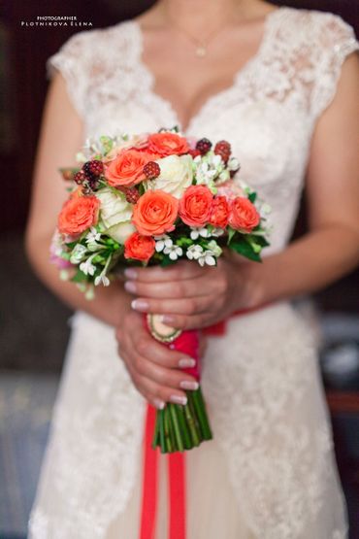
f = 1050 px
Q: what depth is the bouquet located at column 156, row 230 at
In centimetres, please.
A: 105.8 centimetres
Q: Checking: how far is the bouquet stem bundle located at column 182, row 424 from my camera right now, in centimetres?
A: 118.4 centimetres
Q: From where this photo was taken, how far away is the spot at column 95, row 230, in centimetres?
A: 108.9 centimetres
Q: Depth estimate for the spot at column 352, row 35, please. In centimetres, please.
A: 128.1 centimetres
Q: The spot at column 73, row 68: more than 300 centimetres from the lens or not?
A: no
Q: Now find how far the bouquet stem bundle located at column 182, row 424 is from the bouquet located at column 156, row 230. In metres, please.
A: 0.250 metres
